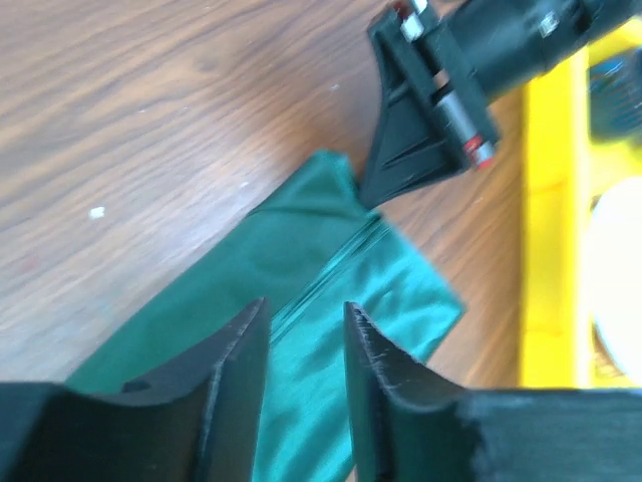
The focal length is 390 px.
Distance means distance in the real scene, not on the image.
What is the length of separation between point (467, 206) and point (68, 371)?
309mm

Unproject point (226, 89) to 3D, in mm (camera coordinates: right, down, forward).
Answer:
(-70, -107, 270)

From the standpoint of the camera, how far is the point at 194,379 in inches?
2.99

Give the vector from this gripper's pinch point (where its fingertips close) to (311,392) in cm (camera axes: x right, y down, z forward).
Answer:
(-0.2, 7.2, 10.7)

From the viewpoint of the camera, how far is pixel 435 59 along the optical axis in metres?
0.20

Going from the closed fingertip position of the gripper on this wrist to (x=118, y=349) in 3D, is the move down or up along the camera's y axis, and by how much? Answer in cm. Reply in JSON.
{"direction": "down", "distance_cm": 3.5}

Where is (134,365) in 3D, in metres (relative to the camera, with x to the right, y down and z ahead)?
(-0.108, 0.068, 0.218)

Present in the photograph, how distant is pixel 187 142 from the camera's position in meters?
0.25

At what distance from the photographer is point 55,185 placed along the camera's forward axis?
0.723 ft

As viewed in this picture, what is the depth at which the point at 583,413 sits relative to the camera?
32 mm

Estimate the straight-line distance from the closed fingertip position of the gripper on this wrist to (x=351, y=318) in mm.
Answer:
30

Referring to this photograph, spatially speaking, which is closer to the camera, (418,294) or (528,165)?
(418,294)

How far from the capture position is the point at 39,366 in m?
0.20

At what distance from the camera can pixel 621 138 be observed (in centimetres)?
39.7

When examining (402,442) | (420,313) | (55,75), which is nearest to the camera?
(402,442)

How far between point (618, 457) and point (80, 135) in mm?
274

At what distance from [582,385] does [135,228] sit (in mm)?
316

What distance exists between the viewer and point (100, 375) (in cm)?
21.2

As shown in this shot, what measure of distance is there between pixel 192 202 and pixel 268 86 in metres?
0.10

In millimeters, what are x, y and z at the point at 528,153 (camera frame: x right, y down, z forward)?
(192, -87, 372)

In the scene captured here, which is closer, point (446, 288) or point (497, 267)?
point (446, 288)

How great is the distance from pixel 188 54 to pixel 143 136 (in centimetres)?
6.7

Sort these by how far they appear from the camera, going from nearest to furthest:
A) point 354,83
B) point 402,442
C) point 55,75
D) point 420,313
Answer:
point 402,442, point 55,75, point 420,313, point 354,83

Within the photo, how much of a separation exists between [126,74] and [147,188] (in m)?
0.07

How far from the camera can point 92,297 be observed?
8.61 inches

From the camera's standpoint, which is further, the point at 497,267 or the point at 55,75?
the point at 497,267

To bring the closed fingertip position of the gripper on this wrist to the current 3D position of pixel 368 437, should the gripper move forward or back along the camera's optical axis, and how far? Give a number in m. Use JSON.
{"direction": "back", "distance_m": 0.073}
